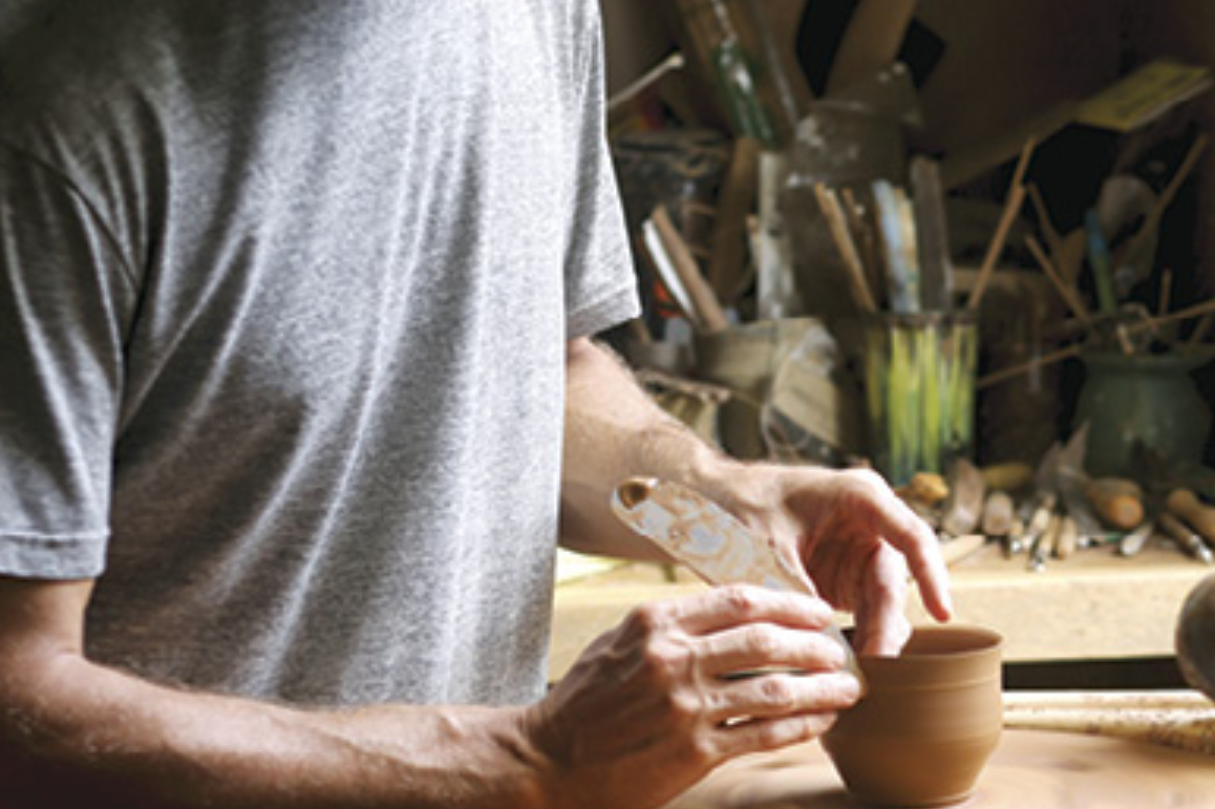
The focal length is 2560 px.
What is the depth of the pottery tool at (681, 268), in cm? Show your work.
Opposite edges: (648, 217), (715, 332)
Actual size across the view ~ 17.8 cm
Size in the image = sqrt((715 - 648)**2 + (332 - 217)**2) = 133 px
Distance = focal length * actual size / size in the image = 2560 * 17.8 / 133 = 342.6 cm
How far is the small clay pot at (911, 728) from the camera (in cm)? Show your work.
Opposite edges: (916, 627), (916, 808)
Actual size across the view ~ 12.4 cm
Size in the image = 808 - 627 = 181 px
Distance = focal length * actual size / size in the image = 2560 * 12.4 / 181 = 175.4 cm
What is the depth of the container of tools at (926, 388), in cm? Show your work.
Opposite edges: (893, 314), (898, 488)
Actual size across the view ~ 22.7 cm
Size in the image = sqrt((898 - 893)**2 + (488 - 314)**2) = 174 px
Distance = focal length * actual size / size in the image = 2560 * 22.7 / 174 = 334.0 cm
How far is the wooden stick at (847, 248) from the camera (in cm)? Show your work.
Opposite edges: (832, 183), (866, 317)
Actual size across the view ~ 18.0 cm
Size in the image = sqrt((866 - 832)**2 + (317 - 183)**2) = 138 px
Distance = focal length * actual size / size in the image = 2560 * 18.0 / 138 = 333.9 cm
